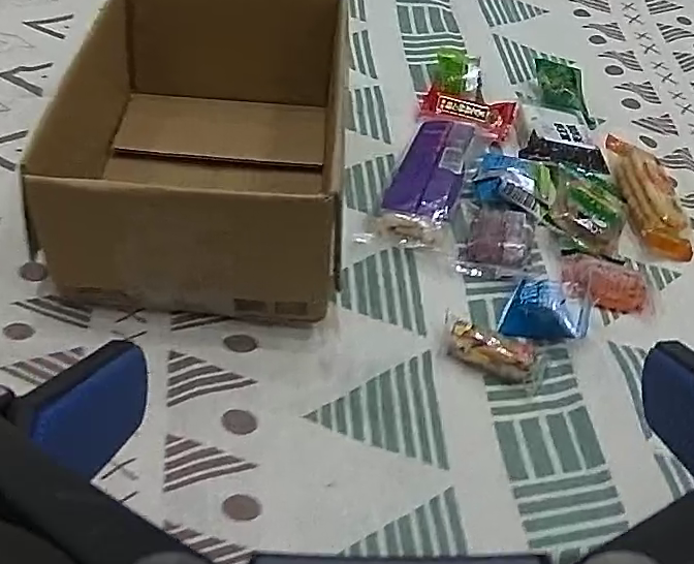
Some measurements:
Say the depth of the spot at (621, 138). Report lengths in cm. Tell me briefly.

Roughly 53.1 centimeters from the viewpoint.

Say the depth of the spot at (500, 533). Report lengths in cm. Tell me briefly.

Roughly 35.2 centimeters from the viewpoint.

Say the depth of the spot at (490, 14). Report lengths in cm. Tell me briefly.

Roughly 66.0 centimeters from the viewpoint.

